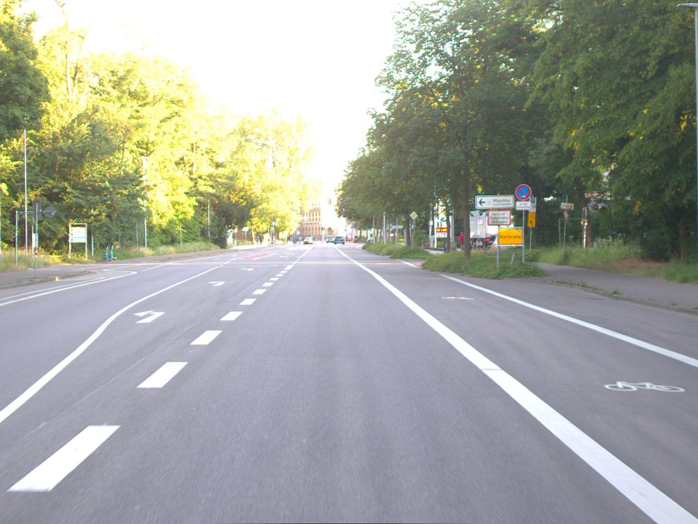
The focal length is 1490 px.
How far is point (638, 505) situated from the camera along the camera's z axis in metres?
8.52

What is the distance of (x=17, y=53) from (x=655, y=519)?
5664cm

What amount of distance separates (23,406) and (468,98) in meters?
47.9

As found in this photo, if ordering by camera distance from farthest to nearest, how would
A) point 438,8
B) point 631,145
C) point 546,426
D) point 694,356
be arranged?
1. point 438,8
2. point 631,145
3. point 694,356
4. point 546,426

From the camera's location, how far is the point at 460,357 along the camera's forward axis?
1814 cm

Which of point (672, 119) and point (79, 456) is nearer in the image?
point (79, 456)

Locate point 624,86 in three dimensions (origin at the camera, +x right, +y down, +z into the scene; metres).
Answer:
(9.50, -6.01, 51.67)

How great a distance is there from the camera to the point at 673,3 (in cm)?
5058

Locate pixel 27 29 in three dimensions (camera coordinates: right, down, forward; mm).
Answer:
(-13747, -9874, 63681)

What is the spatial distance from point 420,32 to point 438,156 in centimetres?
617

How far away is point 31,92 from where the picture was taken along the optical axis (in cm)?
6381

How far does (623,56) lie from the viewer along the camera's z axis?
52.8 m

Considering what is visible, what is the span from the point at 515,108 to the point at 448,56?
3.43m

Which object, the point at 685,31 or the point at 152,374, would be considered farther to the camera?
the point at 685,31

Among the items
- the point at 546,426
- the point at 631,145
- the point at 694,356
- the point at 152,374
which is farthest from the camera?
the point at 631,145

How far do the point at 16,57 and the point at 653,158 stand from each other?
2741 cm

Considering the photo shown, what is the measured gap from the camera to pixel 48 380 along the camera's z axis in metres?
15.5

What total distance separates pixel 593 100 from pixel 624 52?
202 centimetres

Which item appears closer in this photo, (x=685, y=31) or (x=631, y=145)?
(x=685, y=31)

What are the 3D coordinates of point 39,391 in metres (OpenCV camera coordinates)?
(-2.98, 1.24, 14.36)

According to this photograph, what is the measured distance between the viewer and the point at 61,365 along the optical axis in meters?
17.2

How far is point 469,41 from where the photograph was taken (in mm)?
61288

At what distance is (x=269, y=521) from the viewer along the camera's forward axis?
7925 mm
